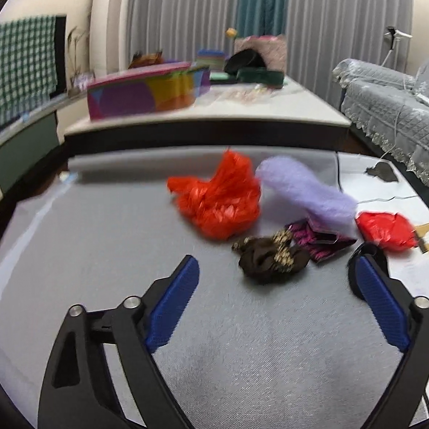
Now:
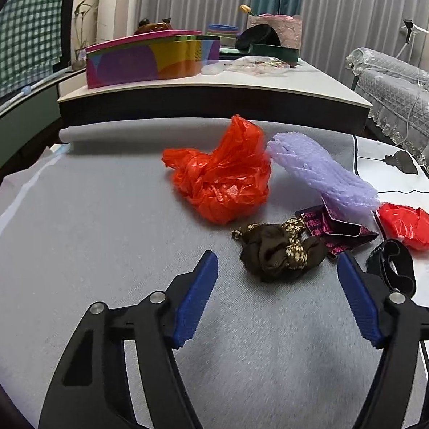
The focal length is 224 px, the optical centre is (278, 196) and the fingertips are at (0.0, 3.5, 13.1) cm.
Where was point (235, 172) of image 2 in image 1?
[230, 196]
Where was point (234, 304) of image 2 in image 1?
[236, 303]
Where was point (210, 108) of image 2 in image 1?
[206, 137]
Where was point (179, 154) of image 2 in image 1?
[182, 182]
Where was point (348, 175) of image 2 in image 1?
[328, 191]
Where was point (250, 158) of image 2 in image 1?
[242, 183]
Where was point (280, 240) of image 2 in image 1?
[270, 248]
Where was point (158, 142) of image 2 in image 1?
[161, 170]
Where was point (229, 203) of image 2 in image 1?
[227, 222]
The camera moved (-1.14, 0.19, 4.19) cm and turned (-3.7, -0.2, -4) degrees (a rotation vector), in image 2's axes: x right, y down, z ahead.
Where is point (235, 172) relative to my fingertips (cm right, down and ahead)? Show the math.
In image 1: (230, 196)
Lens distortion: small
Without the rotation = (230, 196) rotated by (3.7, 0.2, 4) degrees = (231, 178)
Disparity in y = 178 − 172 = 6 px, too small to triangulate
Estimated depth ≈ 19.5 cm
Right of the camera ≈ -3.9 cm
Down from the camera ≈ -2.1 cm
From the fingertips = (right, down, depth) − fingertips = (-3.9, -2.1, 19.5) − (0.0, 3.5, 13.1) = (-3.9, -5.6, 6.4) cm
Would the fingertips close on that exact spot? no
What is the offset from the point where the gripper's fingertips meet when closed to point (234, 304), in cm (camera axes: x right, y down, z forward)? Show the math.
In image 1: (236, 303)
Lens distortion: large, but it has little effect on this depth
Without the rotation = (236, 303) rotated by (3.7, 0.2, 4) degrees = (231, 283)
Disparity in y = 283 − 304 = -21 px
Pixels from centre = 283 − 196 = 87 px
Depth = (focal length × move down − pixels from centre × move ahead) / disparity = (224 × 0.19 − 87 × 4.19) / (-21) = (42.56 − 364.53) / (-21) = -321.97 / (-21) = 15.3 cm
Right of the camera ≈ -3.4 cm
Down from the camera ≈ 8.2 cm
From the fingertips = (right, down, depth) − fingertips = (-3.4, 8.2, 15.3) − (0.0, 3.5, 13.1) = (-3.4, 4.7, 2.2) cm
Would the fingertips close on that exact spot? no
